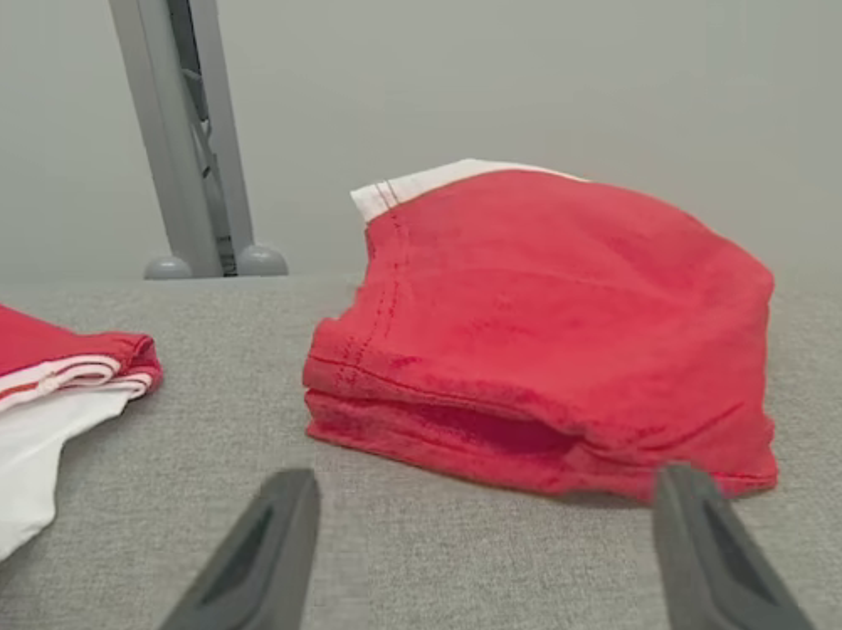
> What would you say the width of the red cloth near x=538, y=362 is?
roughly 14.7 cm
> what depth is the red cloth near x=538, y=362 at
roughly 26.6 cm
